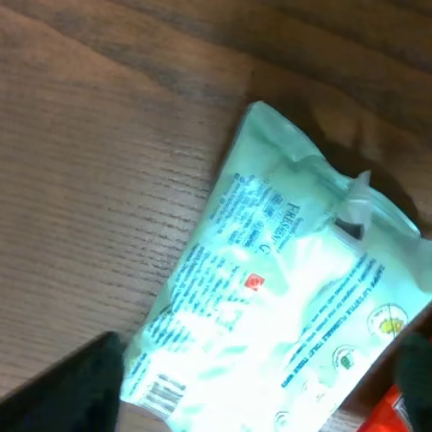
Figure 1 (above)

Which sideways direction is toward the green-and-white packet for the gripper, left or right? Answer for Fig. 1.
right
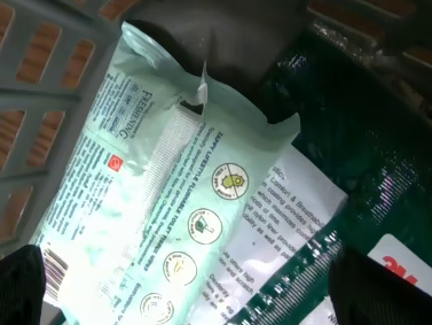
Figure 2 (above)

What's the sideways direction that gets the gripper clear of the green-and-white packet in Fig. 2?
right
